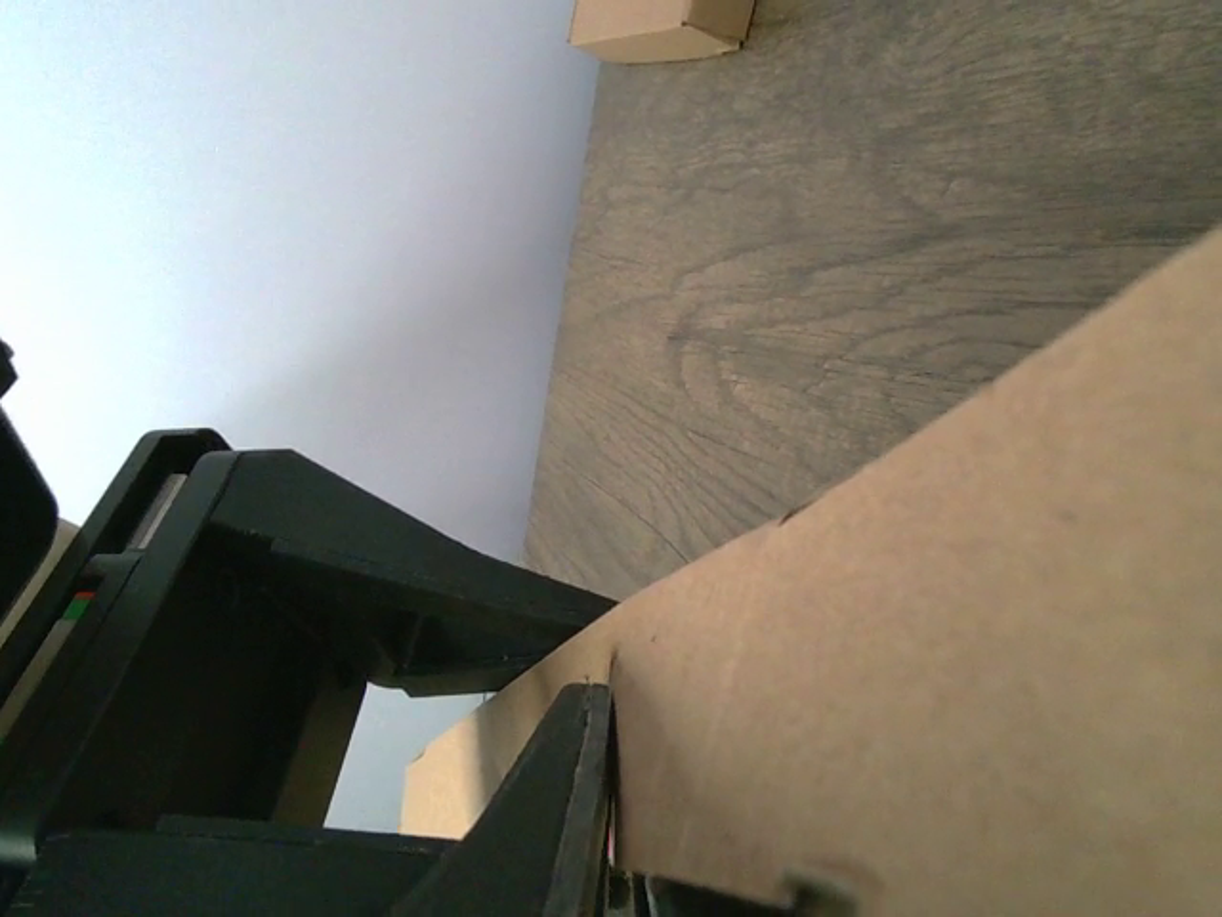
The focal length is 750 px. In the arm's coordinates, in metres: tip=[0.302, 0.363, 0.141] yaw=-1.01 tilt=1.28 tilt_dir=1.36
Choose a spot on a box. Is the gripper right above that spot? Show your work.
Box: pixel (617, 29)
Going straight down, the gripper lands: right of the image
Gap right in the image ≈ -0.203 m
Gap up in the image ≈ 0.352 m
Image right, in the arm's axes = (cos(yaw), sin(yaw)) = (cos(-1.01), sin(-1.01)) = (0.532, -0.847)
Image up, in the arm's axes = (-sin(yaw), cos(yaw)) = (0.847, 0.532)
Move = gap right · image right + gap up · image up = -0.203 · (0.532, -0.847) + 0.352 · (0.847, 0.532) = (0.190, 0.359) m
Target = tip + move = (0.302, 0.363) + (0.190, 0.359) = (0.492, 0.722) m
Length of the move = √(0.190² + 0.359²) = 0.406 m
Lined up (within 0.02 m)? 0.406 ≥ 0.02, so no
